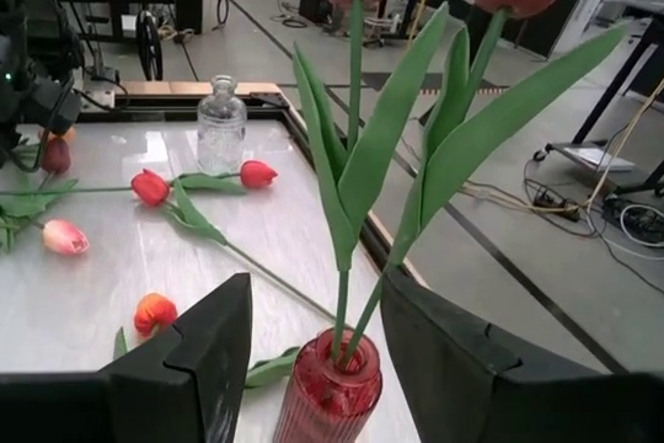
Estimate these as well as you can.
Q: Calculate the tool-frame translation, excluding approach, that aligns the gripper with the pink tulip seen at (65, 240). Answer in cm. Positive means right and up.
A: [-22.5, -9.8]
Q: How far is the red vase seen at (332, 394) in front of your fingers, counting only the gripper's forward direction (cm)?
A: 6.8
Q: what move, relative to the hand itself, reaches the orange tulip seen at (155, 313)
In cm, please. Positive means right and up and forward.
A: [-11.6, -13.3, +19.2]
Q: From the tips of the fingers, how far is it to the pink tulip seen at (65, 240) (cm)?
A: 36.2
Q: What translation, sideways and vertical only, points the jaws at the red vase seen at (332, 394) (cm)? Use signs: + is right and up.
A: [+1.7, -10.2]
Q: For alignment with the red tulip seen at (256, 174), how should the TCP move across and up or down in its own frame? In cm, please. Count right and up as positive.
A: [-4.3, -7.0]
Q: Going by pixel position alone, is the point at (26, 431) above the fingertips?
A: no
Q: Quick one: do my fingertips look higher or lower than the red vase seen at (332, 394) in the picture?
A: higher
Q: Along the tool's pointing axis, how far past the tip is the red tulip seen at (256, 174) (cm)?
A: 42.9
